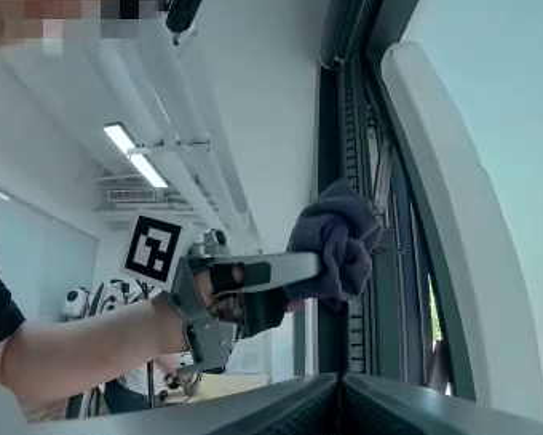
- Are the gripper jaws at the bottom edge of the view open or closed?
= The jaws at the bottom are closed.
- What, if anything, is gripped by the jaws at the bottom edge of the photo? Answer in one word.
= Nothing
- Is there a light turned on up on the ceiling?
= Yes, there is.
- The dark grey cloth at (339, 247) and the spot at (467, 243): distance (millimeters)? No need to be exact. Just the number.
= 153
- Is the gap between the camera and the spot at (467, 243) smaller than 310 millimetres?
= yes
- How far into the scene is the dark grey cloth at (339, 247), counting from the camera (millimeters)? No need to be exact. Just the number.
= 210
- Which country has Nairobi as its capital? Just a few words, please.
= Kenya
